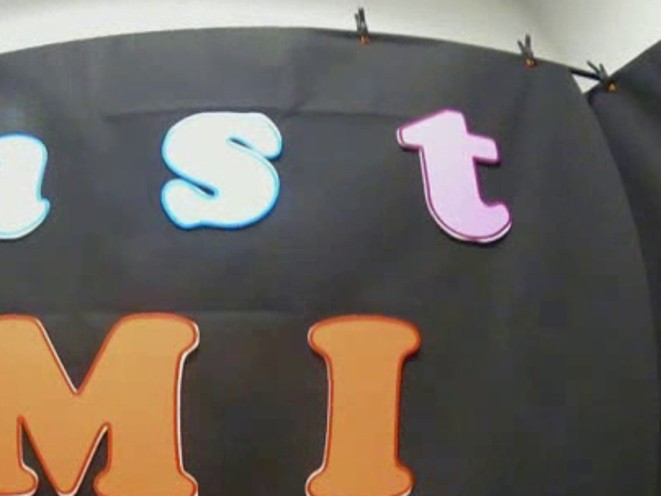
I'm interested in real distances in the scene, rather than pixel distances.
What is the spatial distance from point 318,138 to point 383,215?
183 millimetres

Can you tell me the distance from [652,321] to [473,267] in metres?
0.39

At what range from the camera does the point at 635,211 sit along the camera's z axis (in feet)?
3.15

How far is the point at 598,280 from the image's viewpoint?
2.861ft

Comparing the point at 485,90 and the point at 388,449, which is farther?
the point at 485,90

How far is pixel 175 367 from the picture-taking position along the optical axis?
0.68m

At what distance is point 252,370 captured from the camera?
70.9 centimetres

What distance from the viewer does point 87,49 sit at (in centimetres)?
90.9

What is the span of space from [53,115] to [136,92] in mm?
158

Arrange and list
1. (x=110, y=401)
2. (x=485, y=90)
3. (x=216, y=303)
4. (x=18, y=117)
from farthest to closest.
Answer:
(x=485, y=90)
(x=18, y=117)
(x=216, y=303)
(x=110, y=401)

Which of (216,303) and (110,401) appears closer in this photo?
(110,401)

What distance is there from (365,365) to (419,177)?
375mm

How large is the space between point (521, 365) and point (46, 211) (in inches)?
31.78

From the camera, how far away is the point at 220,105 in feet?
2.88

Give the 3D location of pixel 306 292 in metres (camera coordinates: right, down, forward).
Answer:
(-0.035, 0.073, 0.766)

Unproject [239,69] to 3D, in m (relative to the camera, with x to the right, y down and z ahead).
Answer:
(-0.144, -0.382, 0.917)

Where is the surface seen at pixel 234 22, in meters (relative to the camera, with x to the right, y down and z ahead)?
(-0.162, -0.554, 1.010)

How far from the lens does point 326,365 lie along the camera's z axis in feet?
2.41

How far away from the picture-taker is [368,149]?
88.7 cm

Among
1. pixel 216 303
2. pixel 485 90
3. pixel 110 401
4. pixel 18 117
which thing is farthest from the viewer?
pixel 485 90

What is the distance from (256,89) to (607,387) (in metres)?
0.83

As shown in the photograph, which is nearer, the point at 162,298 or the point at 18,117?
the point at 162,298

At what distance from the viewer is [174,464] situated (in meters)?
0.64
